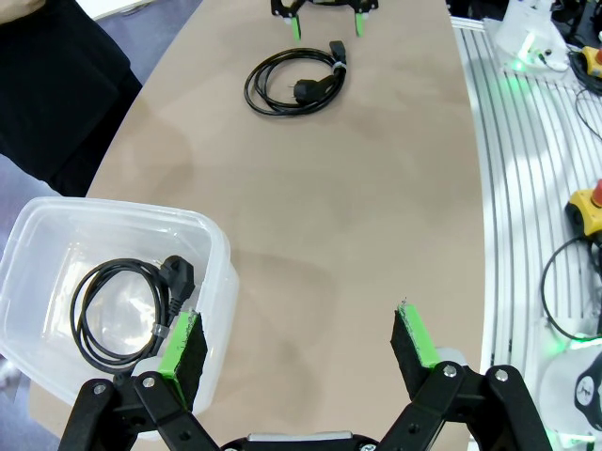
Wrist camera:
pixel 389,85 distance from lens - 49 cm
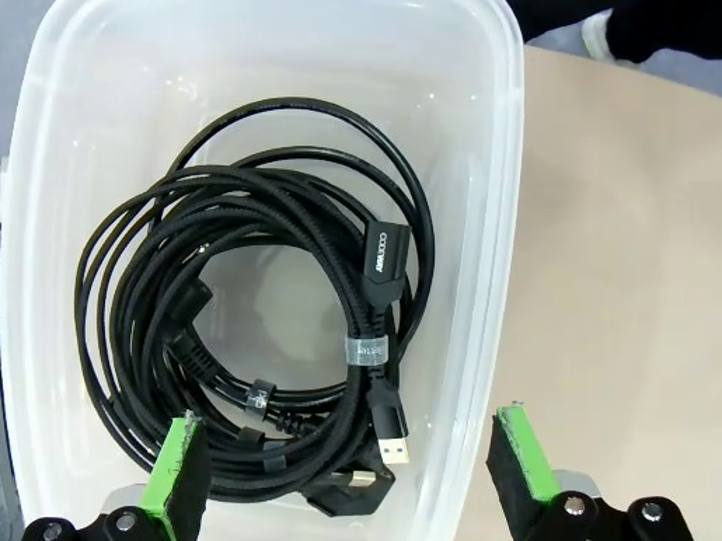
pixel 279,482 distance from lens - 22 cm
